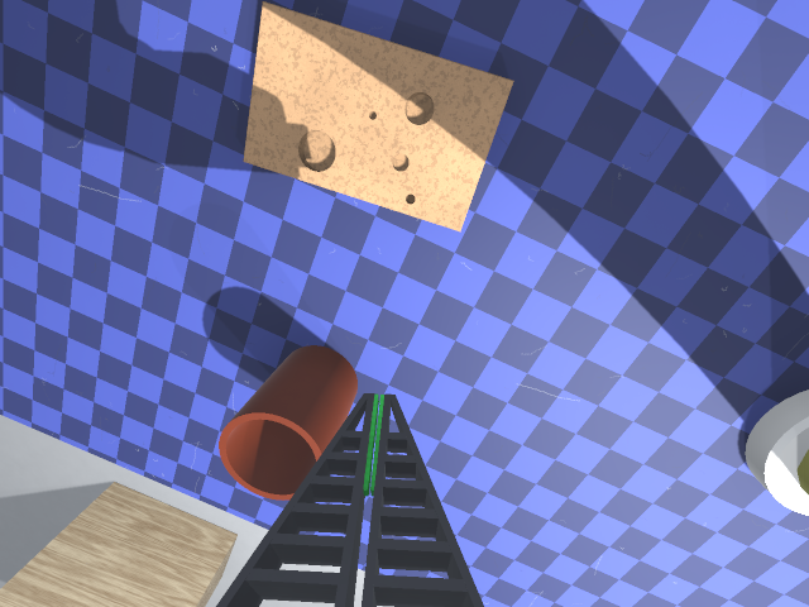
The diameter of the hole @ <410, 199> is 0.6 centimetres.
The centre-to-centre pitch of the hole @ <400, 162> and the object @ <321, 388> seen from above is 16.2 centimetres.
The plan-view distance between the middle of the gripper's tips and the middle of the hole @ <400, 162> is 7.2 centimetres.
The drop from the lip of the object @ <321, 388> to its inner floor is 7.5 centimetres.
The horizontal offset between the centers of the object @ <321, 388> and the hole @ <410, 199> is 14.7 centimetres.
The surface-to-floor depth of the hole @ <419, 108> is 0.8 centimetres.
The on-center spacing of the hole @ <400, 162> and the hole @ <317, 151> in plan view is 4.7 centimetres.
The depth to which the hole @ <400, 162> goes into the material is 0.4 centimetres.
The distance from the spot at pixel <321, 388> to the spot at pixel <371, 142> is 14.4 centimetres.
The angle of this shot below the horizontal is 68 deg.
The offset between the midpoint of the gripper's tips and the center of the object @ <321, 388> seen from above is 10.6 centimetres.
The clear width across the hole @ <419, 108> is 1.5 centimetres.
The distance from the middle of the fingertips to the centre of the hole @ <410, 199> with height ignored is 5.2 centimetres.
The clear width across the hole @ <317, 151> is 2.2 centimetres.
